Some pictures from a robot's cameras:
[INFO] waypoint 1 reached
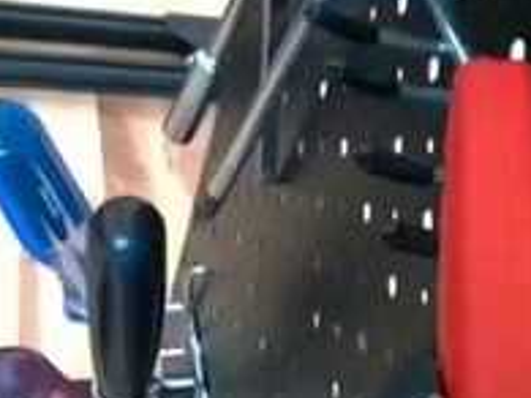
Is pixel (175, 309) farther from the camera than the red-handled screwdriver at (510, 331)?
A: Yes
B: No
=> A
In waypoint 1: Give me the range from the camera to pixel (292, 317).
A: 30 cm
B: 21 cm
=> A
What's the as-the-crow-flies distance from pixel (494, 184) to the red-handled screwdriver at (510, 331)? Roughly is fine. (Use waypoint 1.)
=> 2 cm
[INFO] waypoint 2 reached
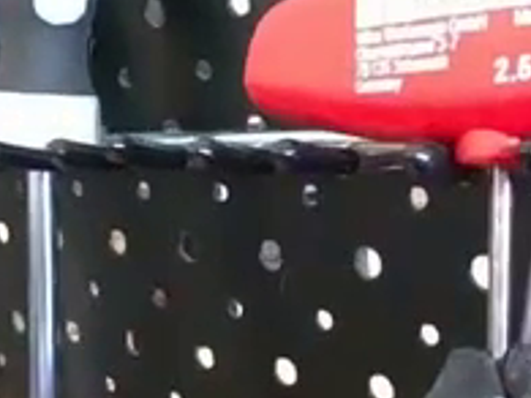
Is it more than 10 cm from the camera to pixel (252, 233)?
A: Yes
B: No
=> A
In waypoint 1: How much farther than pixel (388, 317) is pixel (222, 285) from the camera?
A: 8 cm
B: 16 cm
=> B
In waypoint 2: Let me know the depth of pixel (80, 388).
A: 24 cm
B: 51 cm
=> A
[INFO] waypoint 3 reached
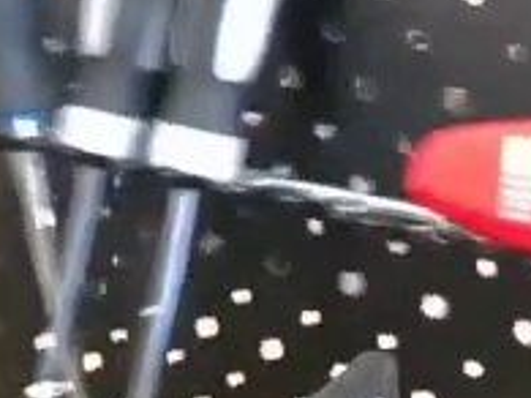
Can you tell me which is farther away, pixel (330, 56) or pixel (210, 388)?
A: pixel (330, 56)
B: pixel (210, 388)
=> B
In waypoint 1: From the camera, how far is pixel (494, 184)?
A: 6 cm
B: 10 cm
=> B
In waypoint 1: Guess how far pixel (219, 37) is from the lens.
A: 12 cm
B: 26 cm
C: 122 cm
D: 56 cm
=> B
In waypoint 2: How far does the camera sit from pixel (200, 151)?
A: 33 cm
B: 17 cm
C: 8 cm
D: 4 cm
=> B
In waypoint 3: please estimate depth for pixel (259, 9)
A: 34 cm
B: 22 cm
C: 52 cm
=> B
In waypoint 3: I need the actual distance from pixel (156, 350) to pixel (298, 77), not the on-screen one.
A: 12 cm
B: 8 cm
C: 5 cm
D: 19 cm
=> B
